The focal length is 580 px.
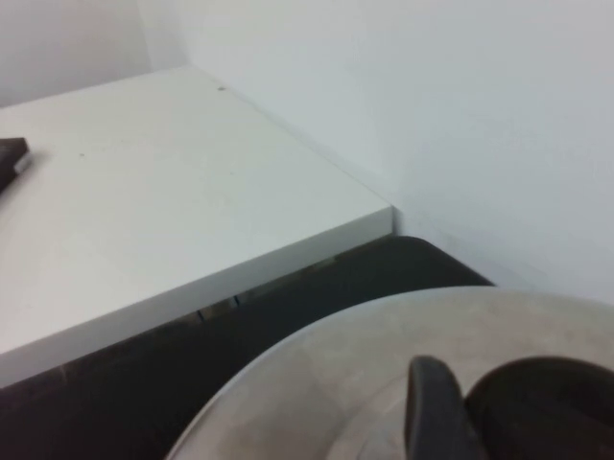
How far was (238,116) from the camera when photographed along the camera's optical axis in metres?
0.77

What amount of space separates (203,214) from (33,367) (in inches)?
8.24

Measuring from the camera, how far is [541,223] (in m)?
0.40

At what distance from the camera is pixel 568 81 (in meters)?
0.35

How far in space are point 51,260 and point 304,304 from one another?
255 mm

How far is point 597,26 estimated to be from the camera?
319 mm

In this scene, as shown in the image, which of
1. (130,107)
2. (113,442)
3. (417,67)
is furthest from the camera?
(130,107)

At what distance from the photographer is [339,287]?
45.8 centimetres

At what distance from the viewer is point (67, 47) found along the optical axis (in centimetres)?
104.8

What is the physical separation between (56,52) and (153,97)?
1.058 feet

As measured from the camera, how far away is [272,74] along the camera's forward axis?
70.2cm

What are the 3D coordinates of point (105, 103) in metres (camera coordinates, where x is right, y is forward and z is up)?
(-0.281, 0.843, 0.194)

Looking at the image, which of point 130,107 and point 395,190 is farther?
point 130,107

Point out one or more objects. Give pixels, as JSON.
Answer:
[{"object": "lid dome", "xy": [403, 375]}]

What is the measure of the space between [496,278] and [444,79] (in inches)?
6.42

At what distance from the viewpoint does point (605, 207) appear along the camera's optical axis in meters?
0.35

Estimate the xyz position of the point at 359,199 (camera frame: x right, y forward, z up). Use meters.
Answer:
(0.061, 0.580, 0.037)

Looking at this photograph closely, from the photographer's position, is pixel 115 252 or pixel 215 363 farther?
pixel 115 252
